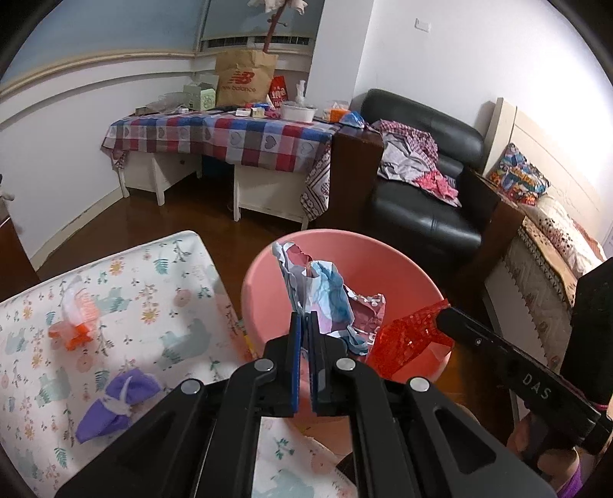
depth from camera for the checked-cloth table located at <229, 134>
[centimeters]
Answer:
83.9 cm.
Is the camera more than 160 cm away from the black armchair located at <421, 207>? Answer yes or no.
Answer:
No.
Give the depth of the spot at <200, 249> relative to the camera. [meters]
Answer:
0.277 m.
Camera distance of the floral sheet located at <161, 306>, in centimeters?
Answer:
21.5 cm.
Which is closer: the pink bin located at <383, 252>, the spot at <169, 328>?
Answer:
The spot at <169, 328>.
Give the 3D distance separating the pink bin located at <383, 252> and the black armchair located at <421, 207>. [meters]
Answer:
0.688 m.
